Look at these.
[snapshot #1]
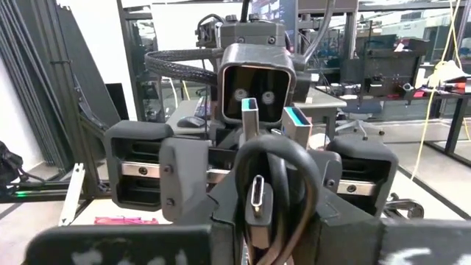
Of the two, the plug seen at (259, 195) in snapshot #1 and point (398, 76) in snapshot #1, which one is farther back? point (398, 76) in snapshot #1
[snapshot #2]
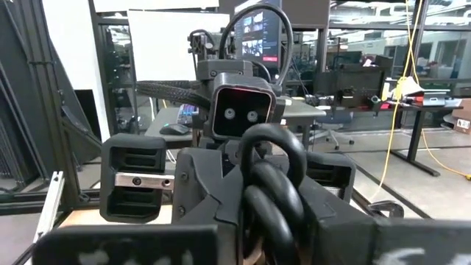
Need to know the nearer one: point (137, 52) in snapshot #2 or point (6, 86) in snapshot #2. point (6, 86) in snapshot #2
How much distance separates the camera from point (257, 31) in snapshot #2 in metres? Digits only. 1.08
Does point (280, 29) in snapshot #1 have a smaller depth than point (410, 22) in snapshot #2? Yes
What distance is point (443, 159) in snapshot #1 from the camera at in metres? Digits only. 2.46
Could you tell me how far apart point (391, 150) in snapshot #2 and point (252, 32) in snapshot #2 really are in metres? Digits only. 2.86
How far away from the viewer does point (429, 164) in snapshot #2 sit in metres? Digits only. 2.74
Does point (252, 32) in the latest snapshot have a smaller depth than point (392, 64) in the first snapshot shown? Yes
